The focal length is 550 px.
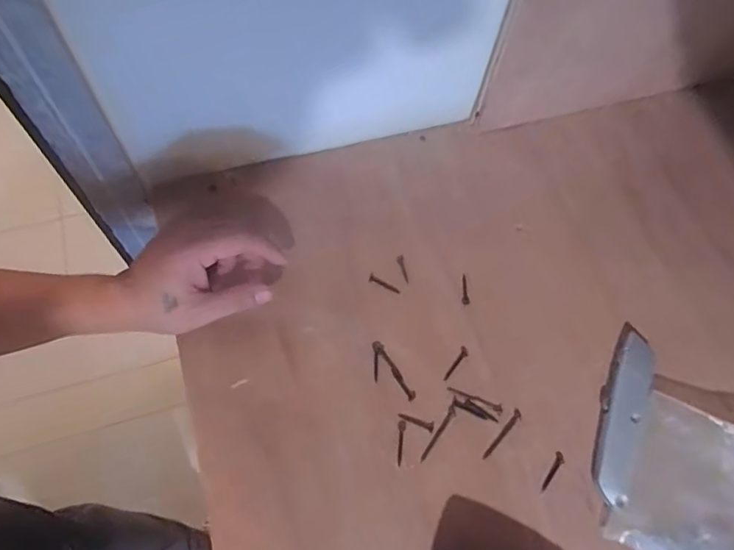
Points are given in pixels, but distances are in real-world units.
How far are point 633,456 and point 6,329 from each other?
51.5 centimetres

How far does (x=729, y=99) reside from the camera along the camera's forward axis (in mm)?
655

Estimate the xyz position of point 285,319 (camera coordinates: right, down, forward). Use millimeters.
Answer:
(-74, 40, 495)

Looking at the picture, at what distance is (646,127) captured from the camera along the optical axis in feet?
2.043

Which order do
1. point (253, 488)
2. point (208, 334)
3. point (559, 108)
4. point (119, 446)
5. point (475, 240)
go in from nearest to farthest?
1. point (253, 488)
2. point (208, 334)
3. point (475, 240)
4. point (559, 108)
5. point (119, 446)

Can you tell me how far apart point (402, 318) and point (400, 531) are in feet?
0.586

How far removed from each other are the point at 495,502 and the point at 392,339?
0.515ft

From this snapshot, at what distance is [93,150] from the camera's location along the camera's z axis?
46.4cm

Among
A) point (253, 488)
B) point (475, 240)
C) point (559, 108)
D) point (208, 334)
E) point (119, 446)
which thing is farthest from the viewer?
point (119, 446)

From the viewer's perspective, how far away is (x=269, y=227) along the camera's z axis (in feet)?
1.765

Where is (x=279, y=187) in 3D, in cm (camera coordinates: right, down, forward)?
(-8.9, -8.9, 55.5)

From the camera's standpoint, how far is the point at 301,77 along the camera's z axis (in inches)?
20.48

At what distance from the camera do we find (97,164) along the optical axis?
1.568 feet

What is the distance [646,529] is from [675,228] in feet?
0.973

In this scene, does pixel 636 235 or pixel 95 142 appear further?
pixel 636 235

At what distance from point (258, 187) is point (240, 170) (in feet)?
0.106

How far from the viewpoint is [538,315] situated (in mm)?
517

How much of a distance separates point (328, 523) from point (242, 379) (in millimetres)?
137

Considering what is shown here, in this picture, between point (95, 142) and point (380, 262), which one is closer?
point (95, 142)

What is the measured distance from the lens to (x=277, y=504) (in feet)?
1.416

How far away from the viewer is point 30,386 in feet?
4.399

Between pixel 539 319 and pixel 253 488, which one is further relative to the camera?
pixel 539 319

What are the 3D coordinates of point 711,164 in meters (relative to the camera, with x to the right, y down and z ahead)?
(0.377, -0.121, 0.612)
